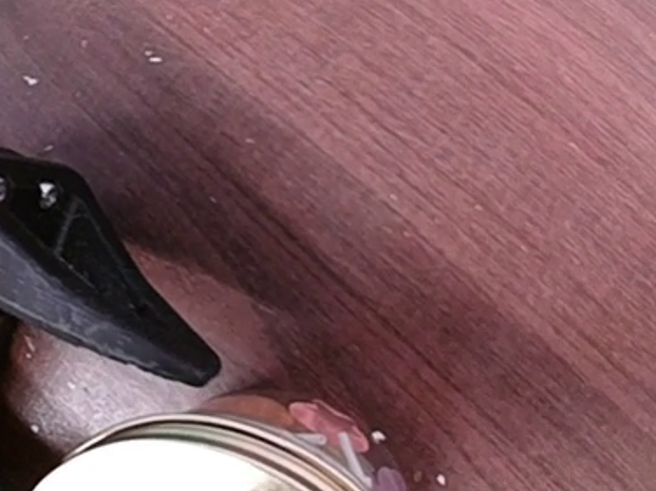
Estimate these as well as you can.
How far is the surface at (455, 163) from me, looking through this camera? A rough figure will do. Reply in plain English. The distance between the lens and the surface at (455, 163) is 16 cm.
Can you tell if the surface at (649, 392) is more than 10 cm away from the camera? Yes.
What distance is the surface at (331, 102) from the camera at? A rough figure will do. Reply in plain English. Looking through the camera, the surface at (331, 102) is about 17 cm away.
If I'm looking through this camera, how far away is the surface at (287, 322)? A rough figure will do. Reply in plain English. The camera sees the surface at (287, 322) at a depth of 16 cm.
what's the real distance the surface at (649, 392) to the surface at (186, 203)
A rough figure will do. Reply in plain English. Measured in 3D, the distance from the surface at (649, 392) to the surface at (186, 203) is 14 cm.
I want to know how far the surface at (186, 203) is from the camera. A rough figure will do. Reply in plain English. The estimated depth of the surface at (186, 203) from the camera is 17 cm.
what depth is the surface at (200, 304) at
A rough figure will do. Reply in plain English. The surface at (200, 304) has a depth from the camera of 17 cm.
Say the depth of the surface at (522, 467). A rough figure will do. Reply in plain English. Seen from the camera, the surface at (522, 467) lies at a depth of 15 cm.
